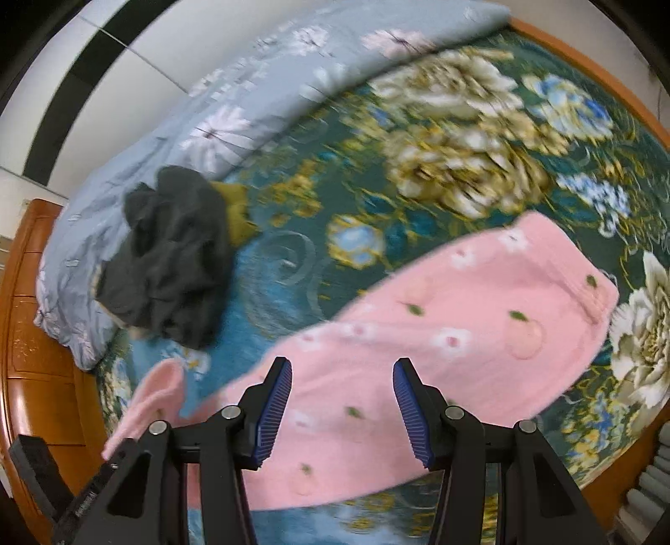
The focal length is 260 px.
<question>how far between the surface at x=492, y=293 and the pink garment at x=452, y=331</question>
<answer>Roughly 6 cm.</answer>
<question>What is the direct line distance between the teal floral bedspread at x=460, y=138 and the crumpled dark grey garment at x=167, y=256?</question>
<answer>Roughly 49 cm.</answer>
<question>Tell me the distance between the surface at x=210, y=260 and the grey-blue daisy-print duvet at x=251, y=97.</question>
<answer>Roughly 42 cm.</answer>
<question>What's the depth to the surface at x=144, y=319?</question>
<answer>Roughly 42 cm.</answer>
